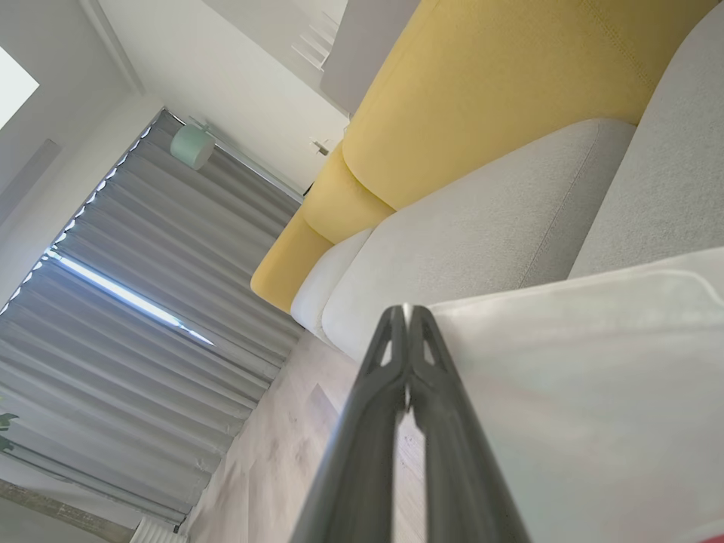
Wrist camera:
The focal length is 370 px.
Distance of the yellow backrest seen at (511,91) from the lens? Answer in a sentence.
The scene depth at the yellow backrest seen at (511,91) is 0.69m.
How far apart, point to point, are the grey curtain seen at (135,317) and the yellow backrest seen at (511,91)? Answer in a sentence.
A straight line from the grey curtain seen at (135,317) to the yellow backrest seen at (511,91) would be 3.33m long.
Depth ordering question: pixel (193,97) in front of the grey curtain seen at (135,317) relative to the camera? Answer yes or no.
Yes
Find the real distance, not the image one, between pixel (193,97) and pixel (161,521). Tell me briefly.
Going straight from pixel (193,97) to pixel (161,521) covers 3.29m.
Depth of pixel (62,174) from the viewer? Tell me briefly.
In this image, the depth of pixel (62,174) is roughly 3.04m.
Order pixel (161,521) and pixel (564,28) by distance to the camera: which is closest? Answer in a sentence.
Comparing how far pixel (161,521) and pixel (564,28) are from the camera, the nearer is pixel (564,28).
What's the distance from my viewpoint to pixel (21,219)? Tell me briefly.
Along the camera's viewing axis, pixel (21,219) is 2.96m out.
